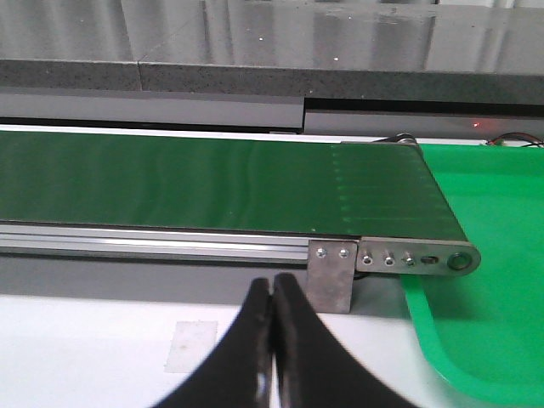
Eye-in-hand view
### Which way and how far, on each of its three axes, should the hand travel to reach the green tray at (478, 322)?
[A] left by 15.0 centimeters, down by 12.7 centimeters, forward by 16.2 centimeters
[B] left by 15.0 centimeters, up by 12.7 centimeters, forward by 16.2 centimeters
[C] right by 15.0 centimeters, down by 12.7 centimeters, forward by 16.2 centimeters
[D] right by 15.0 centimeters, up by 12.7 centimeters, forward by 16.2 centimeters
[C]

